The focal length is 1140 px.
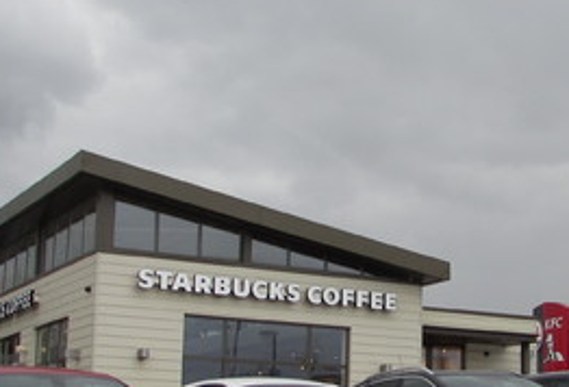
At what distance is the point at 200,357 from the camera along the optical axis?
25.8 metres

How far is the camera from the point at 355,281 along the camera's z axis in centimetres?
2767

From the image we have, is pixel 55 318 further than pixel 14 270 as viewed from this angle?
No

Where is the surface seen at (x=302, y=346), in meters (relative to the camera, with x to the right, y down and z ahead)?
(0.43, 3.63, 27.06)

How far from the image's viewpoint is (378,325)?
27.9 meters

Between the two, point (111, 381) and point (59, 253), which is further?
point (59, 253)

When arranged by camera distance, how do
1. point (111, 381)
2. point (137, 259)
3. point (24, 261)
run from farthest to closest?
point (24, 261)
point (137, 259)
point (111, 381)

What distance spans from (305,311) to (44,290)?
21.0 feet

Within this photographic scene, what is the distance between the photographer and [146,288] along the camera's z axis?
2513 cm

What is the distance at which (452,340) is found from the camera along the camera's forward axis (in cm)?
3185

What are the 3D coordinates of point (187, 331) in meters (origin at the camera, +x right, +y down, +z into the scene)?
(-2.14, 3.08, 25.69)

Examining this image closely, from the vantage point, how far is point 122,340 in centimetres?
2480

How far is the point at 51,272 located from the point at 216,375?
5115 millimetres

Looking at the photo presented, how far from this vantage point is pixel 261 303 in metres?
26.5

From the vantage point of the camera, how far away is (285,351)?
26830 mm

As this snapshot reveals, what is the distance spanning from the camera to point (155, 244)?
2593 centimetres

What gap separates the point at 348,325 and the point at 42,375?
60.4 feet

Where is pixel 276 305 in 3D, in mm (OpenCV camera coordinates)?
(-173, 2615, 26749)

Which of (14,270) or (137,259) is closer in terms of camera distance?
(137,259)

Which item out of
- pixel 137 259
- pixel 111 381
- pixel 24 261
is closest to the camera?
pixel 111 381

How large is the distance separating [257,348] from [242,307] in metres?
1.04

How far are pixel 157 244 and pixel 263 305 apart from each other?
9.23 feet

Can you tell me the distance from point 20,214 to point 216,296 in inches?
271
